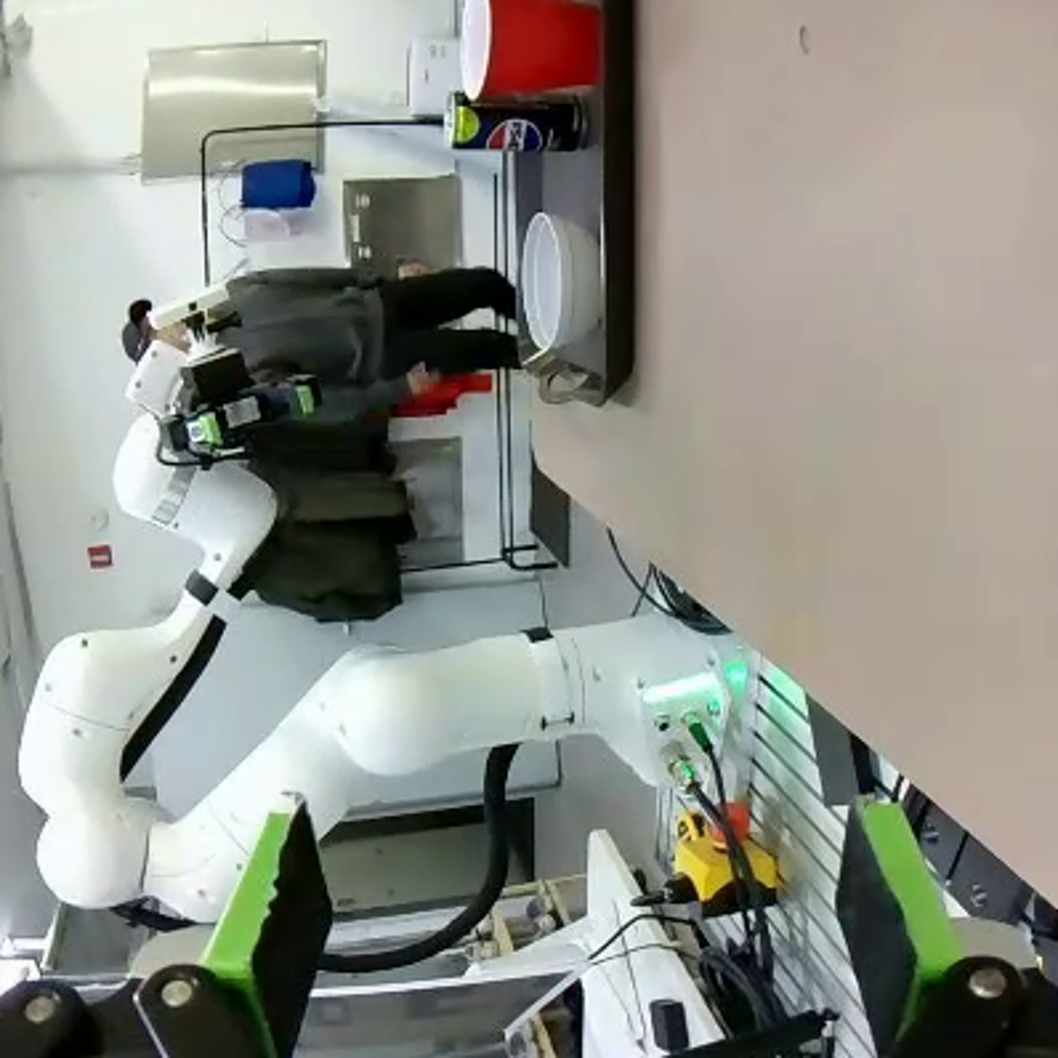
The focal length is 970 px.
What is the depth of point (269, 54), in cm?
421.8
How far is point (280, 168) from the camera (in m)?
4.267
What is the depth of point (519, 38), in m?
0.647
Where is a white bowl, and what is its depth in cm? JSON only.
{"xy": [559, 253], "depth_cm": 73.2}
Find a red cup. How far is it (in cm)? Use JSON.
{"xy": [530, 41], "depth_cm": 65.0}
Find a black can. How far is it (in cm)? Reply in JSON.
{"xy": [477, 126], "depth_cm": 73.7}
